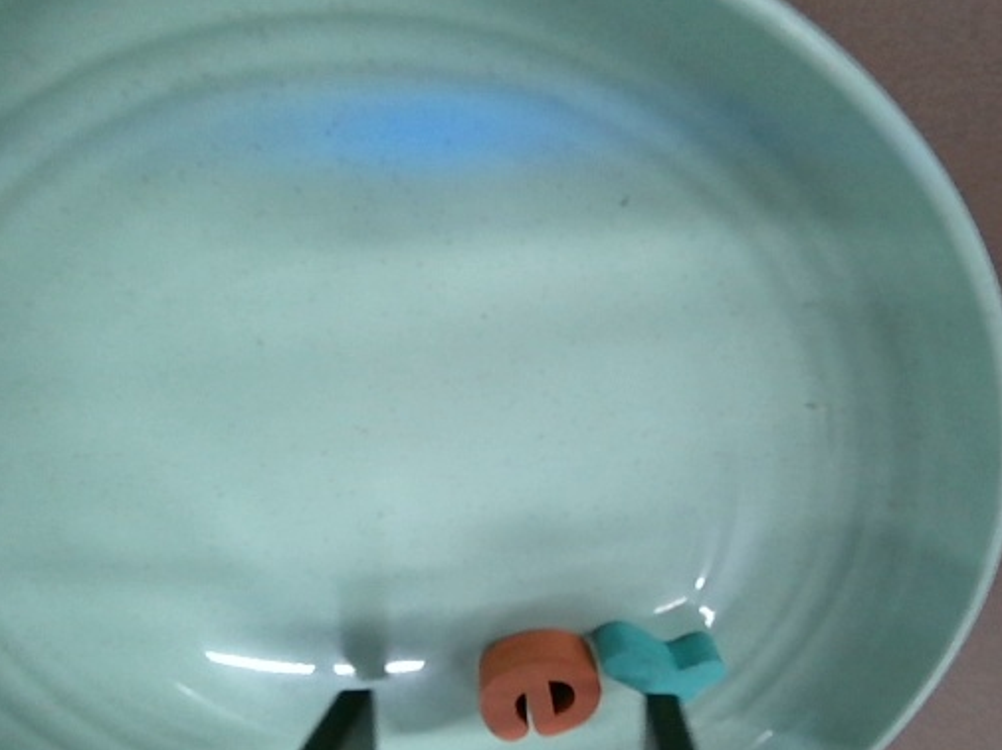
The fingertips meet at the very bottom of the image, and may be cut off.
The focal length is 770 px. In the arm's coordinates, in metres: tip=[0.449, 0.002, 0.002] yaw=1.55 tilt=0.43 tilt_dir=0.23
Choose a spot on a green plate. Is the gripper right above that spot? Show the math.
Green plate: at (856, 272)
Spot straight below the gripper: (512, 733)
Error right in the image ≈ 0.054 m
Error up in the image ≈ 0.100 m
Image right, in the arm's axes = (cos(yaw), sin(yaw)) = (cos(1.55), sin(1.55)) = (0.021, 1.000)
Image up, in the arm's axes = (-sin(yaw), cos(yaw)) = (-1.000, 0.021)
Move = error right × image right + error up × image up = 0.054 × (0.021, 1.000) + 0.100 × (-1.000, 0.021) = (-0.099, 0.056) m
Goal = tip + move = (0.449, 0.002) + (-0.099, 0.056) = (0.350, 0.058) m
Length of the move = √((-0.099)² + 0.056²) = 0.114 m
Lined up (within 0.02 m)? 0.114 ≥ 0.02, so no
